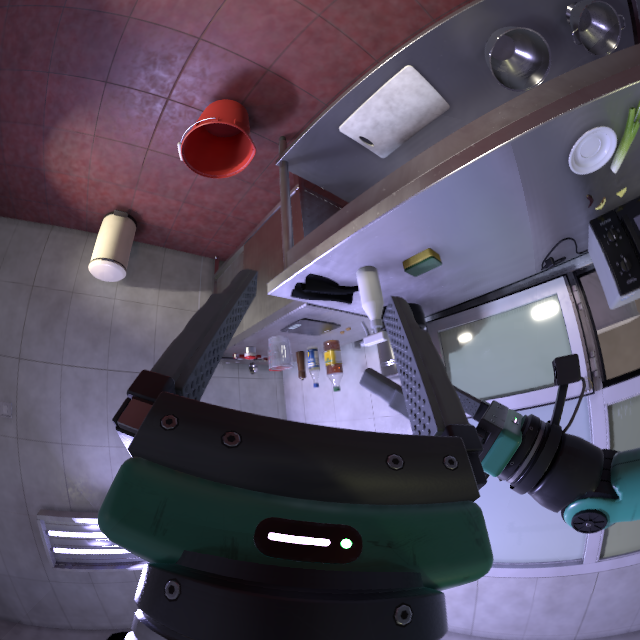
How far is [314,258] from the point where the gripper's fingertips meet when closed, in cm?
53.7

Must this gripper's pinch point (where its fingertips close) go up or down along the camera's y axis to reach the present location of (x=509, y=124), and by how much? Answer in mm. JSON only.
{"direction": "up", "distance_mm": 330}

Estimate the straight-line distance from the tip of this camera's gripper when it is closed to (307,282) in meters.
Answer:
0.600

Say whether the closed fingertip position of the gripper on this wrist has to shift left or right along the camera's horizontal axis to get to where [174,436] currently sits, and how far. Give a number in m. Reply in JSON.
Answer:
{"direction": "left", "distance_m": 0.033}

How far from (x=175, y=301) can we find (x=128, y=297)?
333 mm

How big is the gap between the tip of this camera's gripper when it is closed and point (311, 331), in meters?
1.059

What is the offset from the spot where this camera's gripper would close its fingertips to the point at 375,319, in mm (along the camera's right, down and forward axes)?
(140, 14, 531)

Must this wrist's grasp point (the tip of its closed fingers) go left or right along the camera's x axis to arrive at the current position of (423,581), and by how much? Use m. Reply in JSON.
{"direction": "right", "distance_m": 0.017}

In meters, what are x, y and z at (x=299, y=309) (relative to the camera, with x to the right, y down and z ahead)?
(-0.074, -0.038, 0.998)

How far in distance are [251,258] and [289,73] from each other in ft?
3.132

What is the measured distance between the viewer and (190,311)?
1755 mm

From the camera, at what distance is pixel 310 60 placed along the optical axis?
72.0cm

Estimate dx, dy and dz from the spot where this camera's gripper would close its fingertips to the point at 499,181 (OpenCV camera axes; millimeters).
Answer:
(356, -261, 256)

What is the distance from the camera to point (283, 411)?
6.569 ft

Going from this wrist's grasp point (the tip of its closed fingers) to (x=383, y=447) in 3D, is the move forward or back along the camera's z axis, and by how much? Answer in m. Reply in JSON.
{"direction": "back", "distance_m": 0.108}

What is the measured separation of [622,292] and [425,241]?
603mm

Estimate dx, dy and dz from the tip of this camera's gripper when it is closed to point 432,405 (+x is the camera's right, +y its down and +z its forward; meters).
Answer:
(0.038, 0.045, -0.079)

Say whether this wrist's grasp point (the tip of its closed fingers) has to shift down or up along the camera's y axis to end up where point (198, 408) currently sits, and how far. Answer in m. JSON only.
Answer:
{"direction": "down", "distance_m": 0.036}

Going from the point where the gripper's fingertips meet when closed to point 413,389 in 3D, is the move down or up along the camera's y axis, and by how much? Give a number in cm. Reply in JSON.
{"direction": "down", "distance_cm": 4.4}

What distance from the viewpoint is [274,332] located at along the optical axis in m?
1.240
